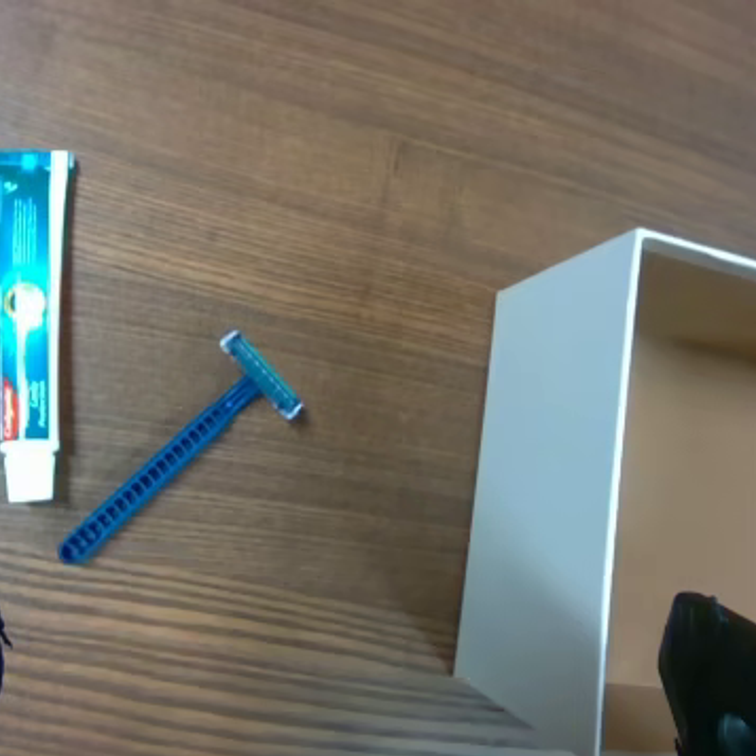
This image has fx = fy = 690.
Question: Suppose the picture is shown in a mirror. Does the teal toothpaste tube then appear on the right?
Answer: yes

Question: Were the teal toothpaste tube exchanged with an item placed at the very middle of the picture, in which direction, left or right, would the item be carried?
Answer: left

